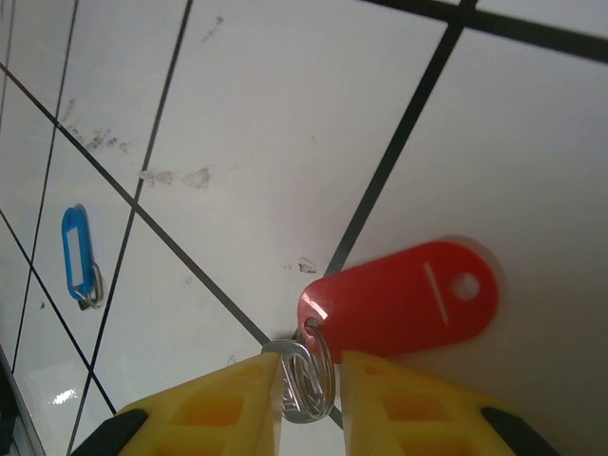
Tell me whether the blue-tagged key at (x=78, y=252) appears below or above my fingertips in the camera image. above
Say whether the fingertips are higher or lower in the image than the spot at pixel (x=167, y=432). higher
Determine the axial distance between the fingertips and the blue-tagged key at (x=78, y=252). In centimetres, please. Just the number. 10
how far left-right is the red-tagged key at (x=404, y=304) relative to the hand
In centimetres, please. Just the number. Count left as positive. -2
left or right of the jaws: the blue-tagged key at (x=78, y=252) left
